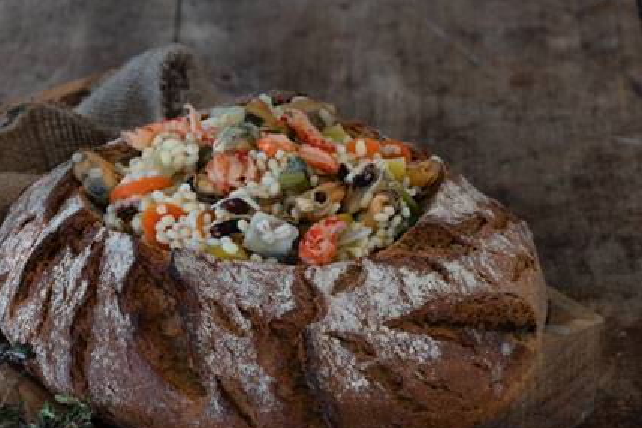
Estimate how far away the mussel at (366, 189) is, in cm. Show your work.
Edge pixels: (383, 166), (342, 209)
Physical size ≈ 2.8 cm
Size in the image = √((383 − 342)² + (209 − 166)²) = 59 px
Focal length ≈ 2230 px
Depth = focal length × physical size ÷ size in the image = 2230 × 2.8 ÷ 59 = 105.8 cm
